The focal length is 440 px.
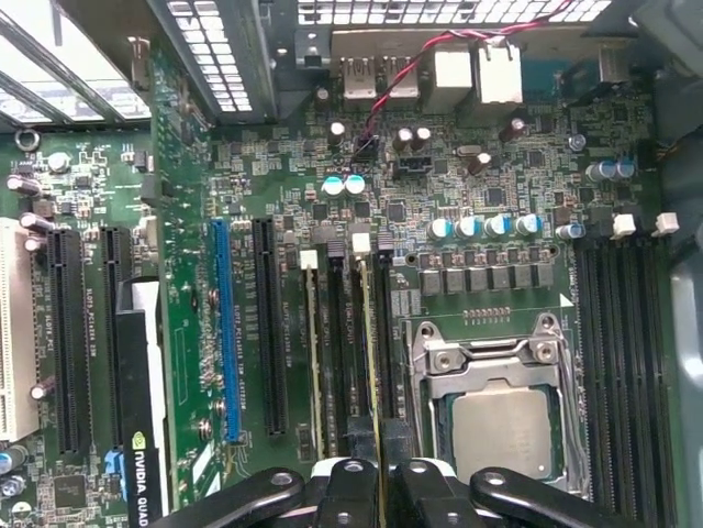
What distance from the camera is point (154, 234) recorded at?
0.385ft

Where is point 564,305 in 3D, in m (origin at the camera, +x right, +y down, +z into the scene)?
(0.098, 0.016, 0.198)

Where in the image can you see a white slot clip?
(360,241)

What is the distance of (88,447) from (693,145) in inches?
11.29

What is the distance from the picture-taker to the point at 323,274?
186mm

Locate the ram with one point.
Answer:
(370, 351)

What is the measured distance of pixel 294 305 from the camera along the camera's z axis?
0.616 feet

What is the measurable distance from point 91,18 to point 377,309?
0.444ft

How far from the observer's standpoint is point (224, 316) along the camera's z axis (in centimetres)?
17.8

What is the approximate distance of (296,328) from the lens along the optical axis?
7.38 inches

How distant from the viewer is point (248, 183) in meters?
0.188

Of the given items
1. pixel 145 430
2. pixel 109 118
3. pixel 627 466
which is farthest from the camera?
pixel 627 466

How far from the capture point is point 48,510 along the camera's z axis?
17.8cm

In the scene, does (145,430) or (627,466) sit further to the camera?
(627,466)

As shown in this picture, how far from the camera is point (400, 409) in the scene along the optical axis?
0.624 ft

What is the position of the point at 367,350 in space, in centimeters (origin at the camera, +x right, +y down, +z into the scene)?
(0.8, 3.4, 18.5)

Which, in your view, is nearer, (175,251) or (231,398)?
(175,251)

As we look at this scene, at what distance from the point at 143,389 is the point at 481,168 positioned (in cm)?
15.6

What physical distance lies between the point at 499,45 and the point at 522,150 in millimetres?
50
